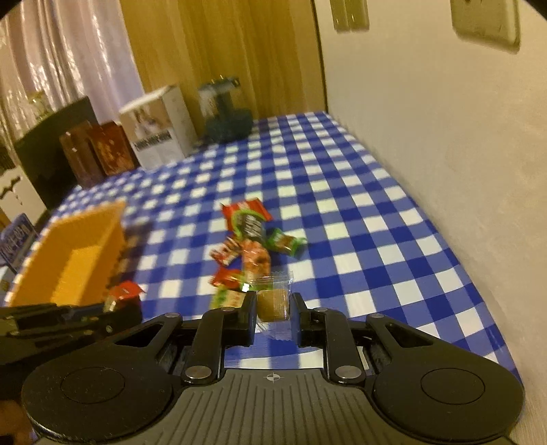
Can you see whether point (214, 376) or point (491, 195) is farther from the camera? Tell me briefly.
Point (491, 195) is farther.

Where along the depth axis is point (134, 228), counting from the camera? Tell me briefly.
Looks like 41.9 centimetres.

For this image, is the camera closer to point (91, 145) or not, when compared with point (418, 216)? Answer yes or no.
No

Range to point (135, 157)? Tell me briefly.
Estimated at 63.0 centimetres.

